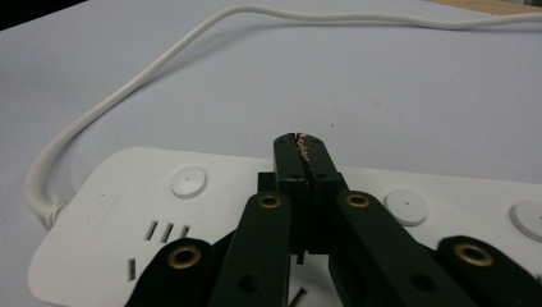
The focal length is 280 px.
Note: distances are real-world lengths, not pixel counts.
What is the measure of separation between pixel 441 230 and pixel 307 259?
0.164 feet

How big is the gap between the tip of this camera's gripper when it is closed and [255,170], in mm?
15

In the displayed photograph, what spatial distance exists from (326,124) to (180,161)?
0.313ft

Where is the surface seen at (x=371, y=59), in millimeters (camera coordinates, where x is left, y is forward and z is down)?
(-83, 227, -77)

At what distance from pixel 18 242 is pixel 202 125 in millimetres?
109

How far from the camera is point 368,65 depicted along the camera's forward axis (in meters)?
0.22

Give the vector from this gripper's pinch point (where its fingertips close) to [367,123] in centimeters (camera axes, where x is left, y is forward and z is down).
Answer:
(-5.2, 6.2, -2.5)

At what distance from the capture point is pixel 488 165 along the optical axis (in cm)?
14.7

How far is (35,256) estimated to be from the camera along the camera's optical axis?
9.5 cm

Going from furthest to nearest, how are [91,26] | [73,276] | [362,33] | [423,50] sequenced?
[91,26], [362,33], [423,50], [73,276]

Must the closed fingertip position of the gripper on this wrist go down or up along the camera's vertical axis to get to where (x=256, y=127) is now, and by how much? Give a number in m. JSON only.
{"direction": "up", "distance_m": 0.023}

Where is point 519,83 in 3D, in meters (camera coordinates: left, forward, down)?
(-0.175, 0.193, -0.049)

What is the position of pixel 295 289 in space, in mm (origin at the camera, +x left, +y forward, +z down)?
(-8, 84, 41)

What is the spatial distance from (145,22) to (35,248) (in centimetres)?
27.1

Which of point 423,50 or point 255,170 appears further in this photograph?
point 423,50

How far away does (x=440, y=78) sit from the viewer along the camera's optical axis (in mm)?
204

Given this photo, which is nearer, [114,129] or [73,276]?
[73,276]

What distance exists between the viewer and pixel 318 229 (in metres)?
0.08

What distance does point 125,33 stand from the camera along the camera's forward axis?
0.971 ft

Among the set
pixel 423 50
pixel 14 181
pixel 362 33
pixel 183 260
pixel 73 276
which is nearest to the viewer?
pixel 183 260

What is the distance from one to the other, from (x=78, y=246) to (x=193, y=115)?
111 millimetres

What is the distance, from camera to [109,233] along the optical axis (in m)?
0.10

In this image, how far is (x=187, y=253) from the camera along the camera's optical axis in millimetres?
60

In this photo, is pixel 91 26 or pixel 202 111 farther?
pixel 91 26

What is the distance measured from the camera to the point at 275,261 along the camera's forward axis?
53 millimetres

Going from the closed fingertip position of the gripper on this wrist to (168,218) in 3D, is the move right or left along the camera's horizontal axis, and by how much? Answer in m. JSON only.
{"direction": "left", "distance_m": 0.047}

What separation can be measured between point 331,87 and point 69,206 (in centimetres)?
17.0
